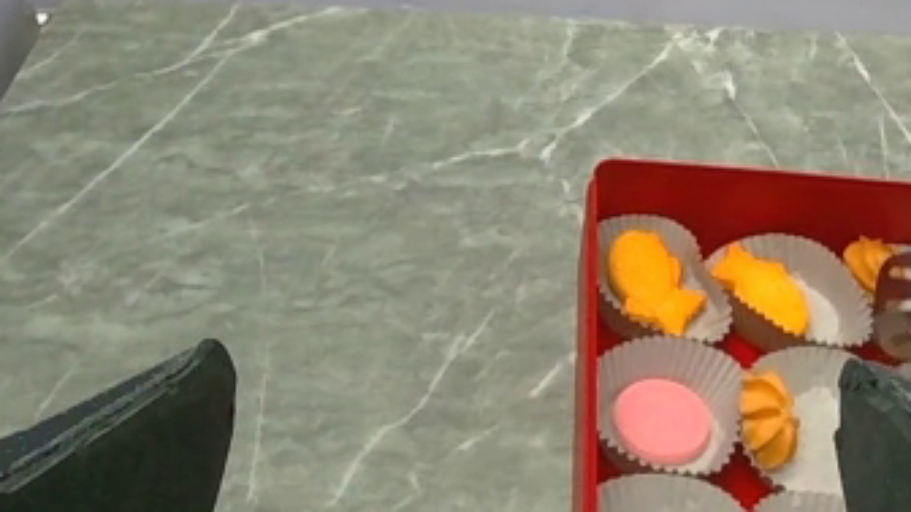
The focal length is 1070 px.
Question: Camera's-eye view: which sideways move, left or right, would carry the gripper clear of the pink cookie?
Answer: Left

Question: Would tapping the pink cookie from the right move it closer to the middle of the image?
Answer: Yes

